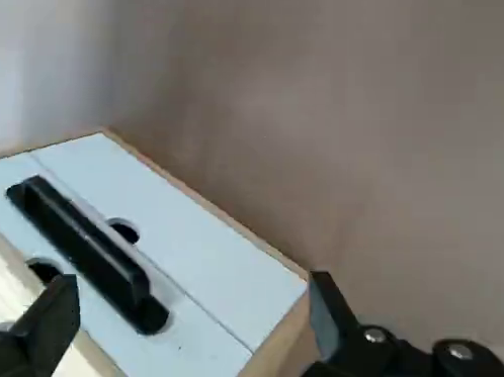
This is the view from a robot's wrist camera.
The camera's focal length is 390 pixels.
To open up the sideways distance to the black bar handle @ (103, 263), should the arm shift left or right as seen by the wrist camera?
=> Right.
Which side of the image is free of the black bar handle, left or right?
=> Right.
